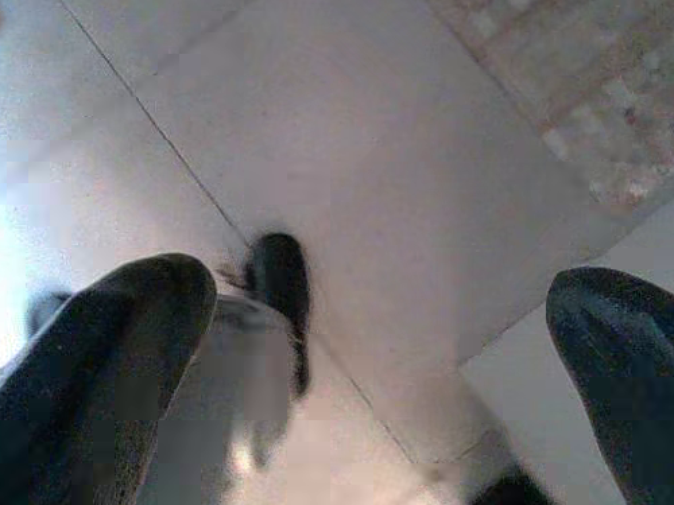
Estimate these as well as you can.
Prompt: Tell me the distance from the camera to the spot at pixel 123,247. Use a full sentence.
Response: Measured from the camera, the spot at pixel 123,247 is 638 mm away.

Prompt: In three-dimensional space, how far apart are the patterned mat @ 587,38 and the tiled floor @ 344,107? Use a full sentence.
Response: Measured in 3D, the distance from the patterned mat @ 587,38 to the tiled floor @ 344,107 is 304 mm.

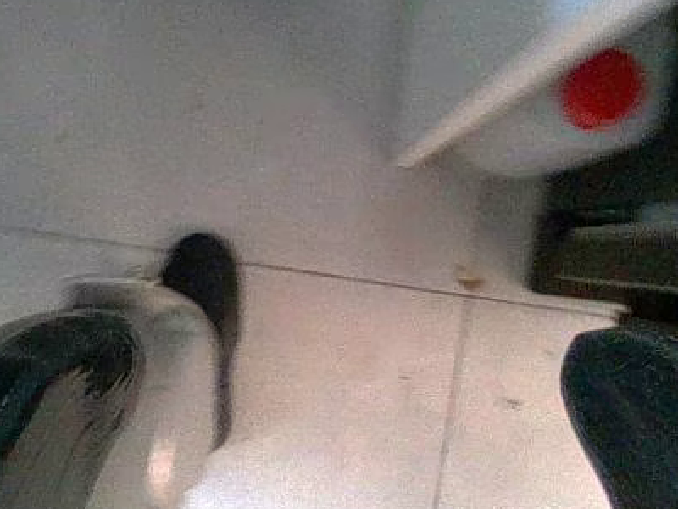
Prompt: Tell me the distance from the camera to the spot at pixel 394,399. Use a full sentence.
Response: Measured from the camera, the spot at pixel 394,399 is 645 mm away.

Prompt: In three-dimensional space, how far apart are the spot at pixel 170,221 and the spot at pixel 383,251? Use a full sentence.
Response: Measured in 3D, the distance from the spot at pixel 170,221 to the spot at pixel 383,251 is 200 mm.

